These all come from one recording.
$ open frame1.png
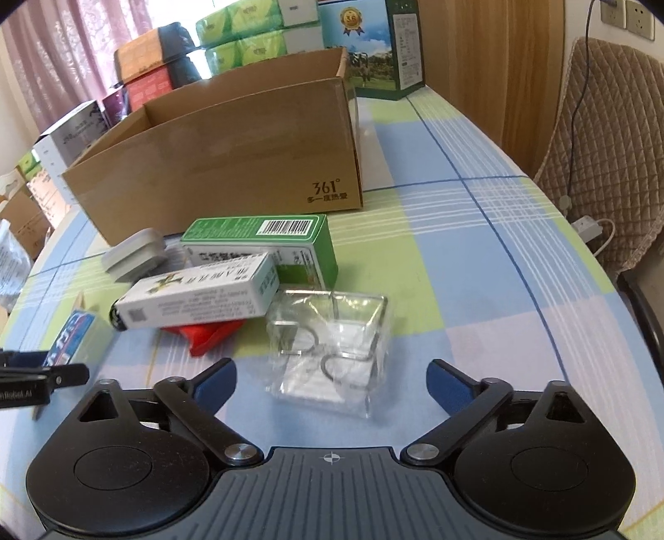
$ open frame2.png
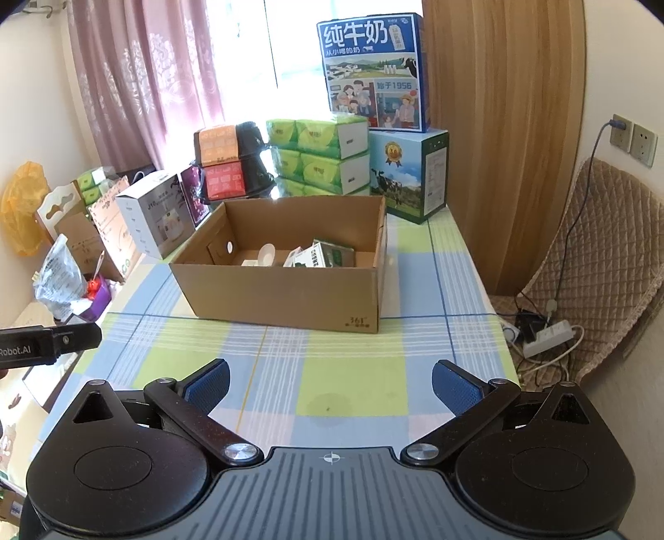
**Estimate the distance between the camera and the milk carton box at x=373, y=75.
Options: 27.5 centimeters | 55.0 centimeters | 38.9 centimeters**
55.0 centimeters

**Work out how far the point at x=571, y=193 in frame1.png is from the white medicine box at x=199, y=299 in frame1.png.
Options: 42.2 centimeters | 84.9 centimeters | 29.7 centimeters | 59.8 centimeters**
84.9 centimeters

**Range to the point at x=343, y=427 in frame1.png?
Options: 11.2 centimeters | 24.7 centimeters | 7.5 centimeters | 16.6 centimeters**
16.6 centimeters

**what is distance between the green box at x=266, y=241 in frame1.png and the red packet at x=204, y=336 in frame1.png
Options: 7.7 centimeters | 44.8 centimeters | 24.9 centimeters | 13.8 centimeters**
7.7 centimeters

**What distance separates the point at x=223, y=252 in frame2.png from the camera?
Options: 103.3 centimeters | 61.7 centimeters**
61.7 centimeters

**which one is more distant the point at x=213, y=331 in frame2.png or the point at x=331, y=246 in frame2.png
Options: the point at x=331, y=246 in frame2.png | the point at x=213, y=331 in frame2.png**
the point at x=331, y=246 in frame2.png

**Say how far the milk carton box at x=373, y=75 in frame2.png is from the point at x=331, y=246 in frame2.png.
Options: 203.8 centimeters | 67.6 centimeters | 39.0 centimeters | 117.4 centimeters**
39.0 centimeters

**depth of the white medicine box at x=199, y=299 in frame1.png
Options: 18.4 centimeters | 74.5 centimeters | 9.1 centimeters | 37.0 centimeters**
18.4 centimeters

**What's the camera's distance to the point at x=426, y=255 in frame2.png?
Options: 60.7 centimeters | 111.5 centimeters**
60.7 centimeters

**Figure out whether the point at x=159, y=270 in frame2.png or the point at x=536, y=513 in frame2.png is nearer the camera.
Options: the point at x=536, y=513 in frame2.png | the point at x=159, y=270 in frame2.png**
the point at x=536, y=513 in frame2.png

